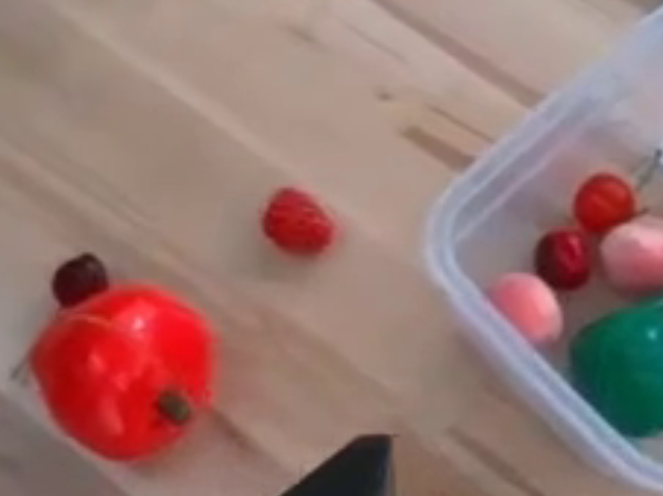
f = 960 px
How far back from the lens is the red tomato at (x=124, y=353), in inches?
Roughly 12.2in from the viewpoint.
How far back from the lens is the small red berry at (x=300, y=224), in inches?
Roughly 14.4in from the viewpoint.
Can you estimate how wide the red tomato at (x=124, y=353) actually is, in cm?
It measures about 5.8cm.
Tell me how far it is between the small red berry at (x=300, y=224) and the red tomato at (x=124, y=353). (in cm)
approx 8.7cm
